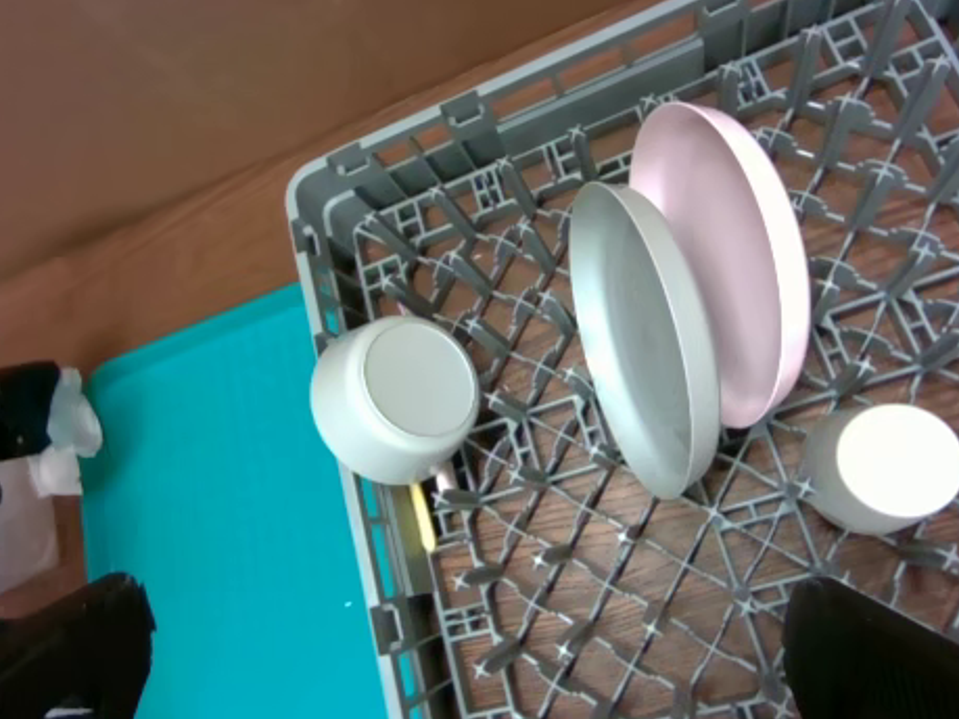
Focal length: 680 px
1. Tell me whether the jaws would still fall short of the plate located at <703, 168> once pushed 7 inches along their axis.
Yes
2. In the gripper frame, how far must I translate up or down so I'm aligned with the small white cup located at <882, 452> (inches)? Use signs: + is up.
-4.4
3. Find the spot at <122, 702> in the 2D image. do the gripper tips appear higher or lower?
Higher
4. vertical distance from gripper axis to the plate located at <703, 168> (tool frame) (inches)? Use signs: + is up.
+0.5
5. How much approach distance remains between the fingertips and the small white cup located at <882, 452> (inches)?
8.7
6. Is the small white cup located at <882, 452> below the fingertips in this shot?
No
